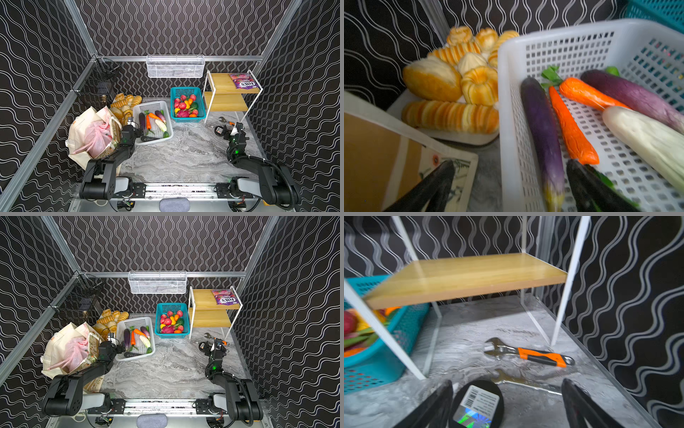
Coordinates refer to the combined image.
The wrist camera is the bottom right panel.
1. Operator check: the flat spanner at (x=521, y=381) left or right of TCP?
right
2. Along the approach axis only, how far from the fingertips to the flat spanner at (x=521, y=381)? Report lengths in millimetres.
90 millimetres
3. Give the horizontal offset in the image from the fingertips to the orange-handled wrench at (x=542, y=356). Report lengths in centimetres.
right by 7.7 centimetres
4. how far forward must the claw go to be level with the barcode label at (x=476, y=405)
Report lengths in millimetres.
45 millimetres
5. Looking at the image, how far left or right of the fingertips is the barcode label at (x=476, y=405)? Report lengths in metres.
left by 0.047 metres
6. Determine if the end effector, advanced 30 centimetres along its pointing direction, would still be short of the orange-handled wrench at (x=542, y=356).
no
